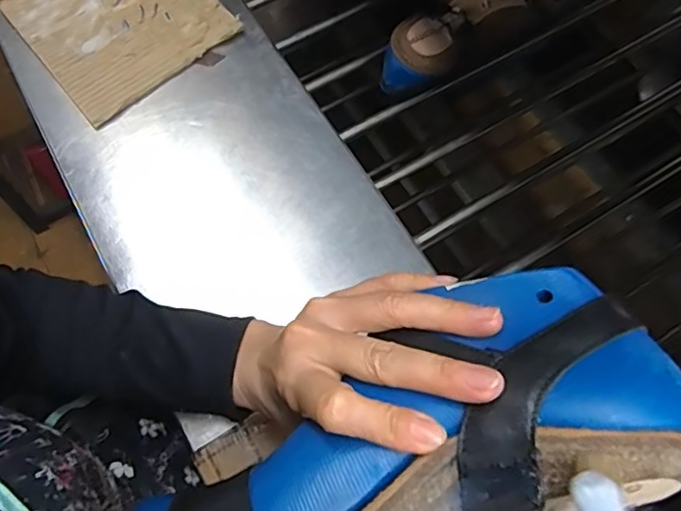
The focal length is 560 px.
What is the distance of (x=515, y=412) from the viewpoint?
0.757ft

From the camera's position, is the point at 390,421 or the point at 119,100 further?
the point at 119,100

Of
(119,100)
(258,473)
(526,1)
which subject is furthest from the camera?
(526,1)

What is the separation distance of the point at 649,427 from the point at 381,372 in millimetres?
94

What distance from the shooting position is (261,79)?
0.52m

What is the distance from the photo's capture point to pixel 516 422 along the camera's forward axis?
230mm

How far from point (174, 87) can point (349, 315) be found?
33.3 cm

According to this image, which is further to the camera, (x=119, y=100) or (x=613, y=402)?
(x=119, y=100)

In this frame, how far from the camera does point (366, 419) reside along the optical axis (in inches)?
9.14

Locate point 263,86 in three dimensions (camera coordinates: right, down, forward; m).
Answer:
(-0.075, -0.163, 0.515)

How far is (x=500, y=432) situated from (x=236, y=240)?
0.29 m

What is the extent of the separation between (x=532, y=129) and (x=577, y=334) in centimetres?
70.3

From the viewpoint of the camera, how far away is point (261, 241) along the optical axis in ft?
1.55

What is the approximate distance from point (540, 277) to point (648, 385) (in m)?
0.06

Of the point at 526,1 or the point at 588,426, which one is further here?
the point at 526,1

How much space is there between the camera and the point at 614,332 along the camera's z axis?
24.7 centimetres

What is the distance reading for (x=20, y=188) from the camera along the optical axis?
1128mm

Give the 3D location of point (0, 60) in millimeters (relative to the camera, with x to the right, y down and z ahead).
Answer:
(-484, -275, 709)

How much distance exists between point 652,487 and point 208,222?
347mm

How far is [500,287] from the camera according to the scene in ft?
0.90

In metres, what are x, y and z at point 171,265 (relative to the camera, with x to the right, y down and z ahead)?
(-0.143, 0.007, 0.458)

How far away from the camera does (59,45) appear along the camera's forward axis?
0.49 meters

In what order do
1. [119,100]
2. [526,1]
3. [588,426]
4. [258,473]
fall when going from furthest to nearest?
1. [526,1]
2. [119,100]
3. [258,473]
4. [588,426]
